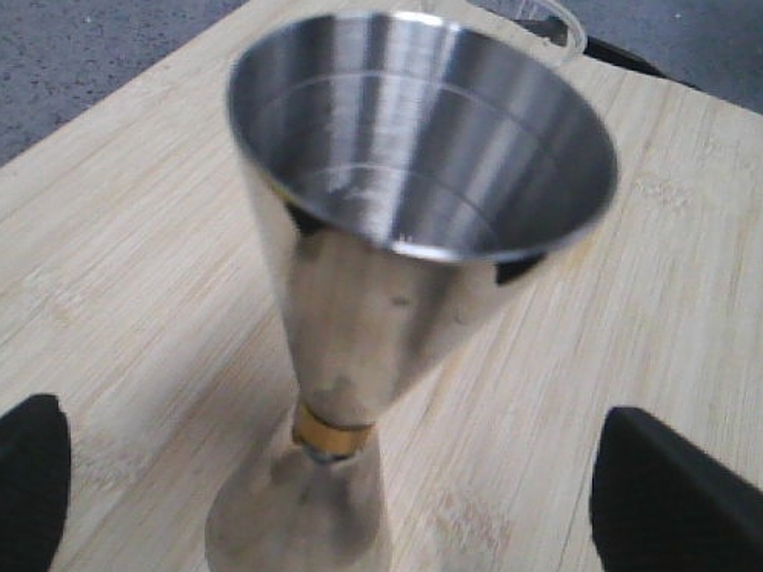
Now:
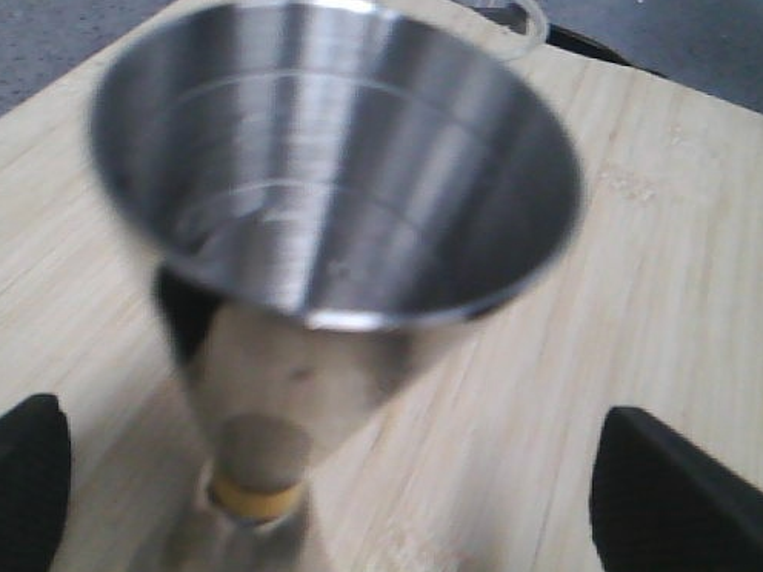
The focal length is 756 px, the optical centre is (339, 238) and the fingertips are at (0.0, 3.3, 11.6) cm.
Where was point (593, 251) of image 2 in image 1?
[627, 252]
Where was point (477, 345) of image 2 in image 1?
[518, 331]
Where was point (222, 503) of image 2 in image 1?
[303, 440]
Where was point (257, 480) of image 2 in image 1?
[336, 414]
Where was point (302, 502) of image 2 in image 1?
[370, 444]
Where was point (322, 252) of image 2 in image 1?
[395, 227]
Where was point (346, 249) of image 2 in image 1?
[416, 225]
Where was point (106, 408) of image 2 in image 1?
[186, 372]
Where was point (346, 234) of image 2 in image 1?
[416, 212]
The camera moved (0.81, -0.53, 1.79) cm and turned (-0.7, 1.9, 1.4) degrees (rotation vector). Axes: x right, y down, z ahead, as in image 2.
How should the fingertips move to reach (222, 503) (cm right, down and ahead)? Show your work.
In image 1: (303, 440)
Lens distortion: small
Corrected for the turn = (303, 440) rotated by (0.7, -1.9, -1.4) degrees = (283, 432)
Shift in y = 432 − 503 = -71 px
Pixels from centre = 432 − 238 = 194 px
Depth = (focal length × move down − pixels from centre × move ahead) ÷ shift = (756 × (-0.53) − 194 × 1.79) ÷ (-71) = (-400.68 − 347.26) ÷ (-71) = -747.94 ÷ (-71) = 10.5 cm
Right of the camera = (x − centre x) × depth ÷ focal length = (222 − 339) × 10.5 ÷ 756 = -1.6 cm
Down from the camera = (y − centre y) × depth ÷ focal length = (503 − 238) × 10.5 ÷ 756 = 3.7 cm
From the fingertips = (right, down, depth) − fingertips = (-1.6, 3.7, 10.5) − (0.0, 3.3, 11.6) = (-1.6, 0.4, -1.1) cm
Is that point where the fingertips would close? yes
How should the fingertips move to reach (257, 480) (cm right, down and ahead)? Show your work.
In image 1: (336, 414)
Lens distortion: small
Corrected for the turn = (336, 414) rotated by (0.7, -1.9, -1.4) degrees = (315, 405)
Shift in y = 405 − 480 = -75 px
Pixels from centre = 405 − 238 = 167 px
Depth = (focal length × move down − pixels from centre × move ahead) ÷ shift = (756 × (-0.53) − 167 × 1.79) ÷ (-75) = (-400.68 − 298.93) ÷ (-75) = -699.61 ÷ (-75) = 9.3 cm
Right of the camera = (x − centre x) × depth ÷ focal length = (257 − 339) × 9.3 ÷ 756 = -1.0 cm
Down from the camera = (y − centre y) × depth ÷ focal length = (480 − 238) × 9.3 ÷ 756 = 3.0 cm
From the fingertips = (right, down, depth) − fingertips = (-1.0, 3.0, 9.3) − (0.0, 3.3, 11.6) = (-1.0, -0.3, -2.3) cm
Is that point where the fingertips would close? maybe
